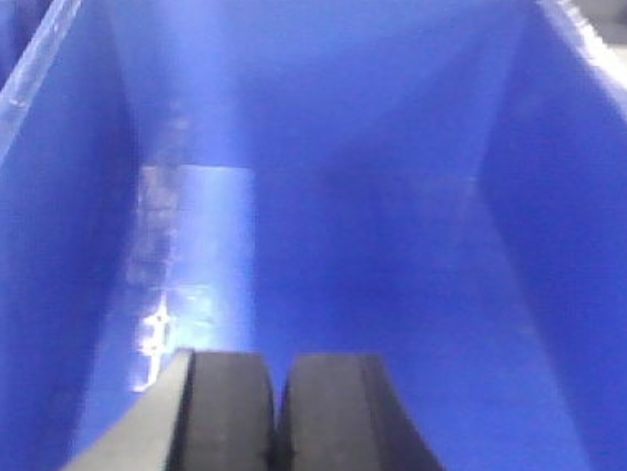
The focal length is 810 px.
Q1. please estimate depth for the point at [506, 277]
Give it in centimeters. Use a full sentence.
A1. From the lens, the point at [506, 277] is about 58.7 cm away.

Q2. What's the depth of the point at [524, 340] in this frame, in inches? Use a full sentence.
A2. From where the picture was taken, the point at [524, 340] is about 21.1 in away.

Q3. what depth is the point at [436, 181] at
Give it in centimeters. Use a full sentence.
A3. In camera coordinates, the point at [436, 181] has a depth of 67.7 cm.

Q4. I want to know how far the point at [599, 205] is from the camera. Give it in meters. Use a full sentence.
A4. The point at [599, 205] appears at a camera distance of 0.474 m.

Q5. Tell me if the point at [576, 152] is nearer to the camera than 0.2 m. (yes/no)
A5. No

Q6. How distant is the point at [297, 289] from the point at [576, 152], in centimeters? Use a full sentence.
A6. The direct distance between the point at [576, 152] and the point at [297, 289] works out to 19.7 cm.

